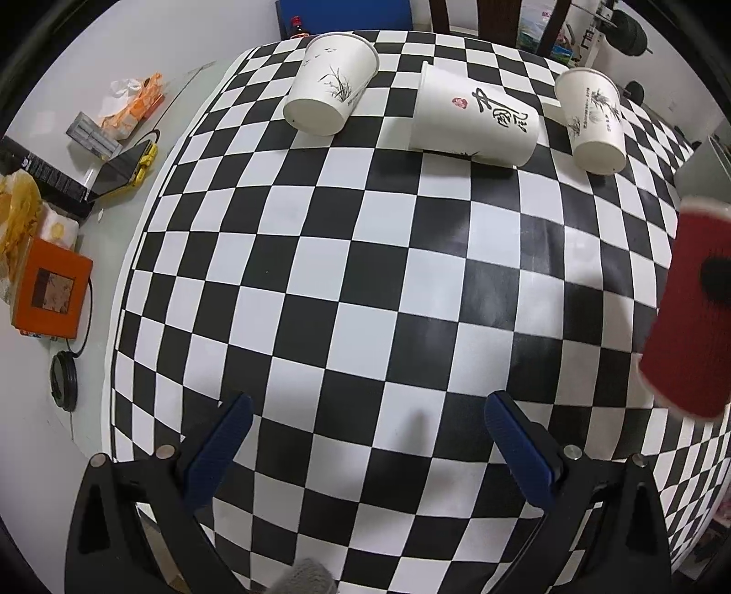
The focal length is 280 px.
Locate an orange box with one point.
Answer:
(50, 296)

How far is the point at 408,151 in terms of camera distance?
0.190m

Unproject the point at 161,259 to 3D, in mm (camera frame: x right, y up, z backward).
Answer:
(-191, 46, -206)

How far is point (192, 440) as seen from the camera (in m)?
0.070

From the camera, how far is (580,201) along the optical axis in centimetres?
16.4

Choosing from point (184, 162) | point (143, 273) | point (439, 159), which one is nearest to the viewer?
point (439, 159)

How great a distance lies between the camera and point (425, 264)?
0.566 feet

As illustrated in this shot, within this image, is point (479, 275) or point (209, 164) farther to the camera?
point (209, 164)

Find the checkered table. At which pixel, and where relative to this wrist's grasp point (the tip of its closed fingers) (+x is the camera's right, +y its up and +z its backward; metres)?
(365,283), offset (-0.001, 0.051, -0.045)

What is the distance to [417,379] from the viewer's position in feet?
0.528

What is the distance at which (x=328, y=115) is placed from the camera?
0.575 feet

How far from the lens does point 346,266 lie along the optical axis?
0.587ft

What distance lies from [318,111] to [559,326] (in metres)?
0.230

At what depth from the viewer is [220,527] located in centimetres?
15.5

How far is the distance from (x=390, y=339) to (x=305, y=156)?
0.527 ft

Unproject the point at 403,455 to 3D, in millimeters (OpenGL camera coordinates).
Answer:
(22, -89, -154)

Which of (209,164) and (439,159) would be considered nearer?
(439,159)

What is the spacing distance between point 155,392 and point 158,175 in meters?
0.242

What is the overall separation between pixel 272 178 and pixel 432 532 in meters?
0.289
